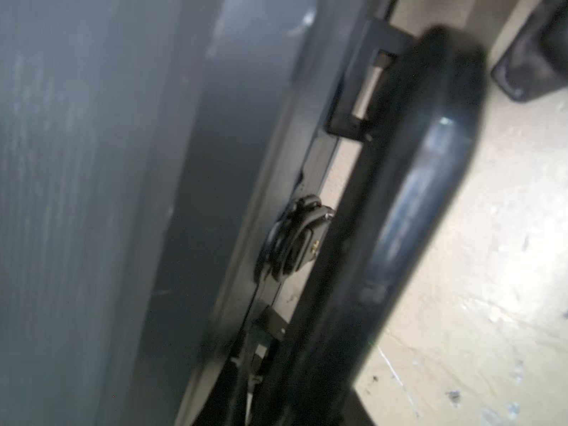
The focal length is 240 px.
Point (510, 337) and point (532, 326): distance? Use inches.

0.4 inches

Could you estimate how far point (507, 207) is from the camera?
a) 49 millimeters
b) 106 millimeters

b) 106 millimeters

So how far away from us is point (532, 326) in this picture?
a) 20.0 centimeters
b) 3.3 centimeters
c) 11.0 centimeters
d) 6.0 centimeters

c) 11.0 centimeters

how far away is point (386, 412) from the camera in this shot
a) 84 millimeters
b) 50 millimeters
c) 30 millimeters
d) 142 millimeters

d) 142 millimeters

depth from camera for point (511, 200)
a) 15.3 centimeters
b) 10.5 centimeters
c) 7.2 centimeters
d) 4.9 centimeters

b) 10.5 centimeters

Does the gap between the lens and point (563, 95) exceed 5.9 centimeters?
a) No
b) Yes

b) Yes

